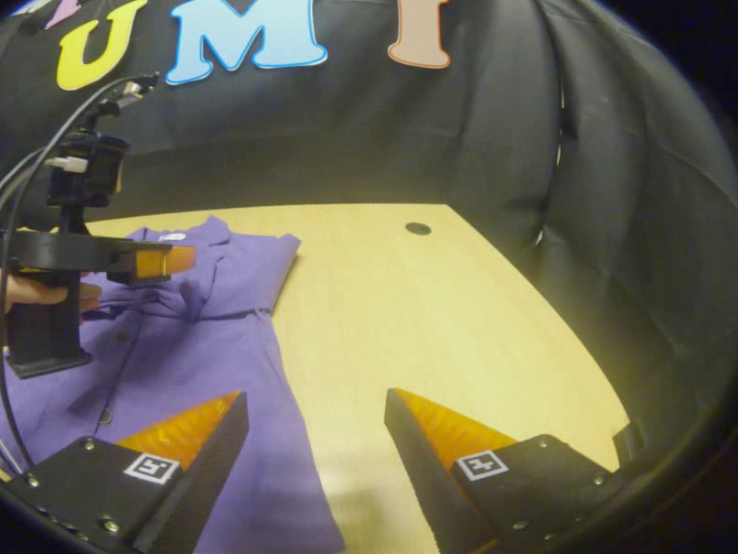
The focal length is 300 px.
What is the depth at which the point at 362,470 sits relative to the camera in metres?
0.19

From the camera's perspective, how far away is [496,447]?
0.09 meters

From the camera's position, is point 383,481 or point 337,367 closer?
point 383,481

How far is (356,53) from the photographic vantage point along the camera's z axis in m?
0.43

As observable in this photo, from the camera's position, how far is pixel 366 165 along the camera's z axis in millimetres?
604

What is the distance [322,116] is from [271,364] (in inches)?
20.78

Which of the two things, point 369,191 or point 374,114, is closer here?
point 374,114

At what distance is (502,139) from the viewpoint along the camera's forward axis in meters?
0.57

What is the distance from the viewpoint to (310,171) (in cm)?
58.4

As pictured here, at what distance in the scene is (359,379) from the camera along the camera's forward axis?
0.27 metres

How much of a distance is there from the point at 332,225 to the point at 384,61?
420 millimetres

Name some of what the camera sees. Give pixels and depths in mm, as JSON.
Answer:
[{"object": "pale wooden table", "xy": [443, 335], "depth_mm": 331}, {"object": "shirt", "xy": [205, 372], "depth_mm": 238}]

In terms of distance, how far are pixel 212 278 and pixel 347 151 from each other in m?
0.42

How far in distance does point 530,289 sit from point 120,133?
89.0 cm

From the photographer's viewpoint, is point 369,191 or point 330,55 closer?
point 330,55

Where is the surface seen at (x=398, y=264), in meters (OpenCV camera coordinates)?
(0.045, -0.022, 0.447)

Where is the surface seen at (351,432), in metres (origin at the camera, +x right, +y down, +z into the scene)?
(-0.009, 0.151, 0.221)

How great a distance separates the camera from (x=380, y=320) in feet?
1.12
